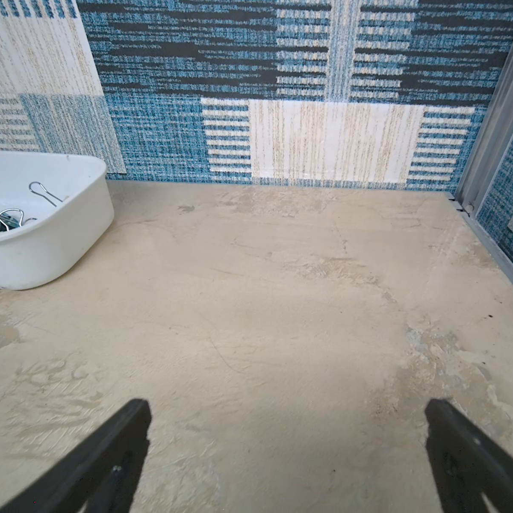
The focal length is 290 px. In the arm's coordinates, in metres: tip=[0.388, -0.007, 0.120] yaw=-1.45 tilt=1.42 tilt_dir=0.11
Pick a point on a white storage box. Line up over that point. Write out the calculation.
White storage box: pixel (18, 259)
Spot straight below the gripper: below the picture
Error right in the picture ≈ -0.236 m
Error up in the picture ≈ 0.153 m
Picture right, in the arm's axes = (cos(yaw), sin(yaw)) = (cos(-1.45), sin(-1.45)) = (0.121, -0.993)
Picture up, in the arm's axes = (-sin(yaw), cos(yaw)) = (0.993, 0.121)
Move = error right × picture right + error up × picture up = -0.236 × (0.121, -0.993) + 0.153 × (0.993, 0.121) = (0.123, 0.253) m
New position = tip + move = (0.388, -0.007) + (0.123, 0.253) = (0.511, 0.246) m
Distance to move = √(0.123² + 0.253²) = 0.281 m
Already lined up (within 0.02 m)? 0.281 ≥ 0.02, so no
